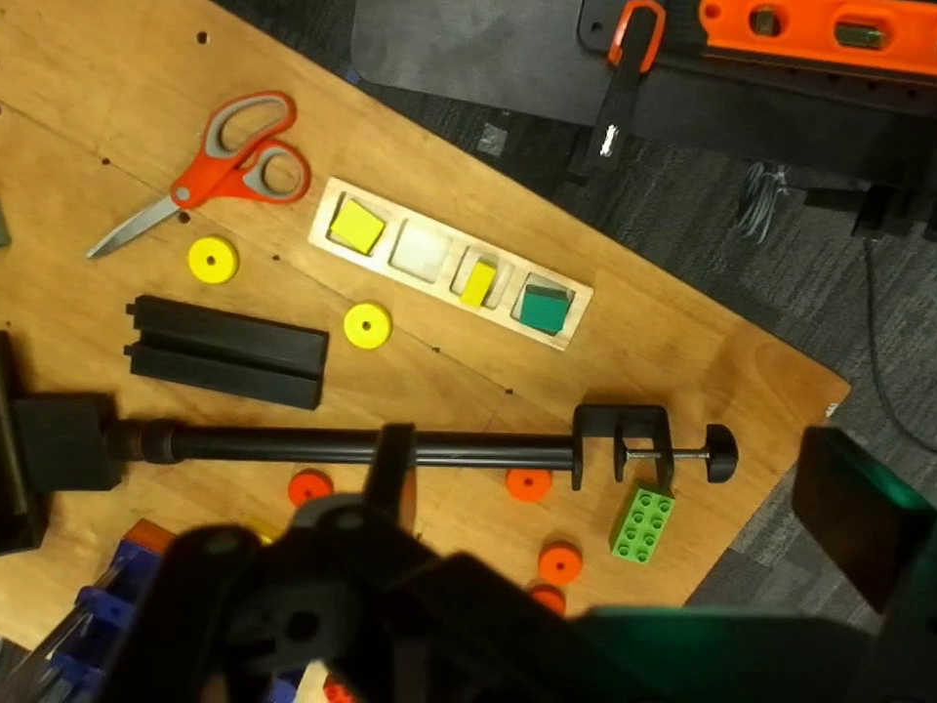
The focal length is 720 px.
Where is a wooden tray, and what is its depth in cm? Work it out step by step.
Pixel: (450, 264)
Opposite edges: (317, 208), (580, 321)
Size in pixels = √((580 - 317)² + (321 - 208)²) = 286 px
Actual size ≈ 21.5 cm
Distance from the camera = focal length × actual size / size in pixels = 720 × 21.5 / 286 = 54.1 cm
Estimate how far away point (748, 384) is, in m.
0.56
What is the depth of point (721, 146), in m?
0.47
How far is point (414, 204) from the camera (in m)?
0.54
